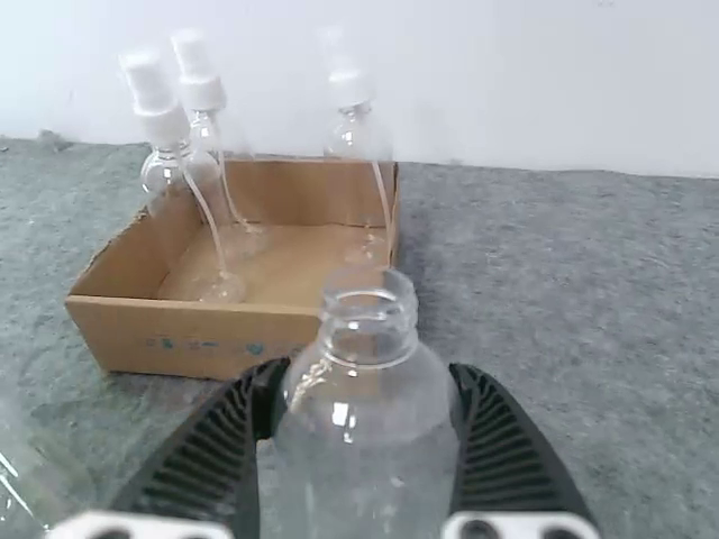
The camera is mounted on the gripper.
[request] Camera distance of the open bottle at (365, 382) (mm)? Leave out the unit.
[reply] 111
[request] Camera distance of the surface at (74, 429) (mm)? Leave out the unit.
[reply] 251
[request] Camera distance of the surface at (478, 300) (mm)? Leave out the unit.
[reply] 316
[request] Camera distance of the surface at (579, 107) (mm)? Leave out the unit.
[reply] 416
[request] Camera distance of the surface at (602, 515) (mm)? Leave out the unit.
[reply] 209
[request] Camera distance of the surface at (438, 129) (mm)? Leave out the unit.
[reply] 452
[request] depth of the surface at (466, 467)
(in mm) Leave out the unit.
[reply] 92
